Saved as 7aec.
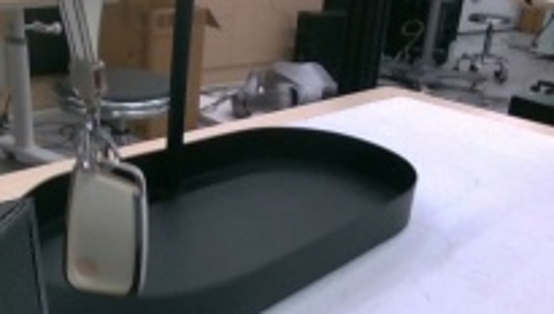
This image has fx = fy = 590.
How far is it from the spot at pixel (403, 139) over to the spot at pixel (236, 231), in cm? Approx. 27.2 centimeters
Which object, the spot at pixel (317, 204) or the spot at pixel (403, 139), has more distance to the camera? The spot at pixel (403, 139)
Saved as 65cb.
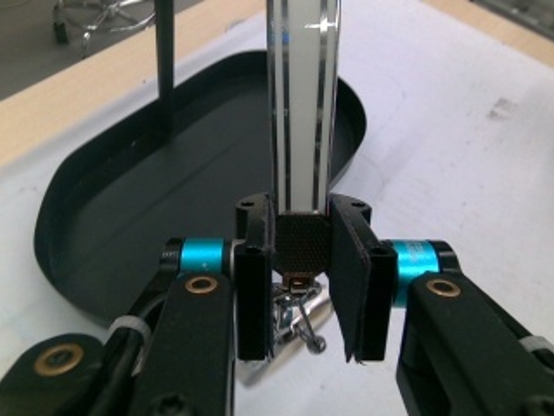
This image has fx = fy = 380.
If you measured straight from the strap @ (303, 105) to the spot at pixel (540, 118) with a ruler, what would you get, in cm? Approx. 46.6 centimeters
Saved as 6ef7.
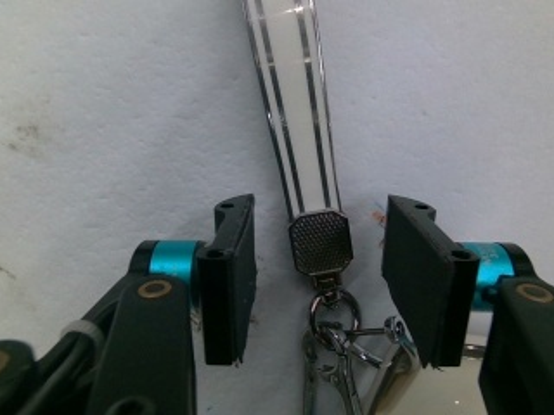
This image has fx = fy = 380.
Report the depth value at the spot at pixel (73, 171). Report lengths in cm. Approx. 11.1 centimeters
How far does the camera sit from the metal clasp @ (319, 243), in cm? Approx. 10.3 centimeters
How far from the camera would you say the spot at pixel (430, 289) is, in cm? Approx. 7.2 centimeters
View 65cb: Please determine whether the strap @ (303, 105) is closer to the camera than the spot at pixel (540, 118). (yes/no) Yes
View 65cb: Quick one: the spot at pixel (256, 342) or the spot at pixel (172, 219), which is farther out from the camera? The spot at pixel (172, 219)
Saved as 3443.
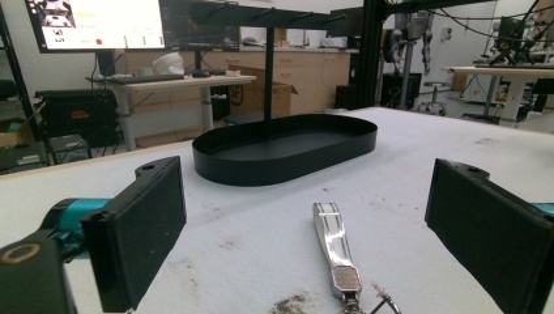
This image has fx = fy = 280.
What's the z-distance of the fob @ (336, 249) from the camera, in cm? Approx. 19.2 centimeters
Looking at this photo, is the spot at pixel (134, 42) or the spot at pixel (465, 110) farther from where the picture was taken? The spot at pixel (465, 110)
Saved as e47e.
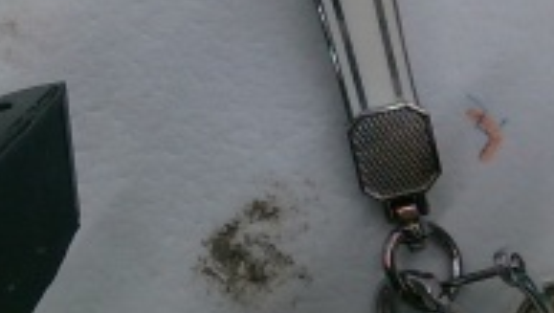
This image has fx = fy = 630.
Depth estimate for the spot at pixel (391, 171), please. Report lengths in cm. Approx. 12.5 centimeters
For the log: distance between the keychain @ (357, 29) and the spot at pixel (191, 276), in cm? Approx. 6.3 centimeters
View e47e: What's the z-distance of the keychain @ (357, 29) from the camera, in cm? Approx. 12.2 centimeters
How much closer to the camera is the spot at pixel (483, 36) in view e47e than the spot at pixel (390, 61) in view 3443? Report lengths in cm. 329.9 centimeters
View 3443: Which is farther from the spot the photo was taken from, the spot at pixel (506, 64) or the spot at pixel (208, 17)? The spot at pixel (506, 64)
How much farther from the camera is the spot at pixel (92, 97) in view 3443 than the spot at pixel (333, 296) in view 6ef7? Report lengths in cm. 217.9 centimeters
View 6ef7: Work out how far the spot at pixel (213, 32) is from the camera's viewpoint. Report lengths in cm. Approx. 10.7 centimeters
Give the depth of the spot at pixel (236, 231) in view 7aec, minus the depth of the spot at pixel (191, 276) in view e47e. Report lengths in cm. 24.0 centimeters
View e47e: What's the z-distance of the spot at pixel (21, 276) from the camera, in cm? Approx. 8.3 centimeters
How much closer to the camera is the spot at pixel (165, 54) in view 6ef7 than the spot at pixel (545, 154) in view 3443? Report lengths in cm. 30.2 centimeters
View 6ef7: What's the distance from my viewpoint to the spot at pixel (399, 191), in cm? Approx. 11.1 centimeters
